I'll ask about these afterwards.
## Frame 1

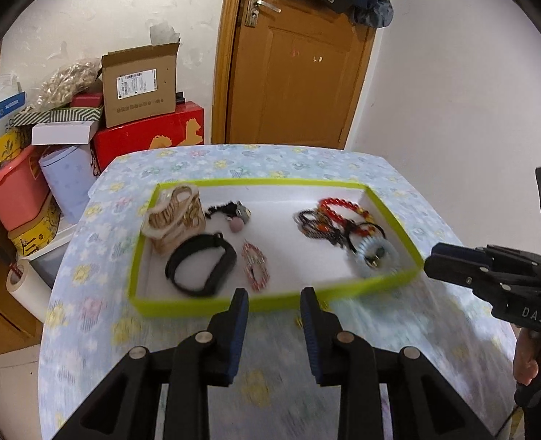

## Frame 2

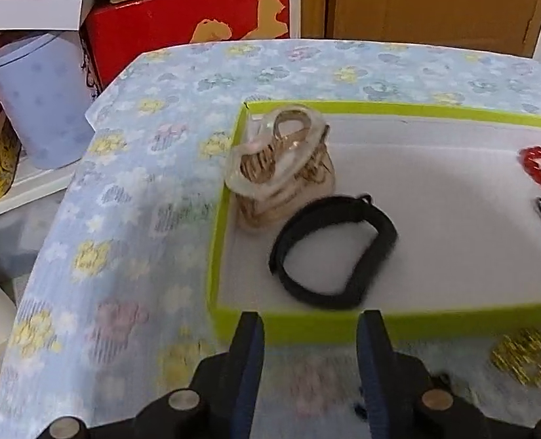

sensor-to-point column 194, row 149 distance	0.273 metres
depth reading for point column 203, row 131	0.287 metres
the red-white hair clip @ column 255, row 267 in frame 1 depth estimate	0.204 metres
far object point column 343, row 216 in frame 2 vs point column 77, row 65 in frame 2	point column 77, row 65 in frame 2
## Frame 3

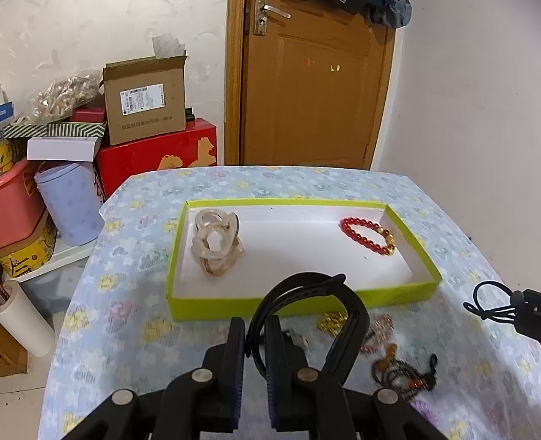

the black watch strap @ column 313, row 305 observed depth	0.216 metres
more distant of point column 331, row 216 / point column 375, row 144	point column 375, row 144
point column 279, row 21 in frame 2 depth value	0.738 metres
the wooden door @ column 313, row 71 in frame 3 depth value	0.972 metres
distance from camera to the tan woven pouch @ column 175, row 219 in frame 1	0.192 metres
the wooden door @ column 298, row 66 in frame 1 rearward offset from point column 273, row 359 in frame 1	0.715 metres
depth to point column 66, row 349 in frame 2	0.175 metres
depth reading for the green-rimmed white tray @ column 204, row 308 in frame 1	0.146 metres
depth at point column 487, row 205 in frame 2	0.225 metres
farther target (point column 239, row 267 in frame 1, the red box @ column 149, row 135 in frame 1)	the red box @ column 149, row 135 in frame 1
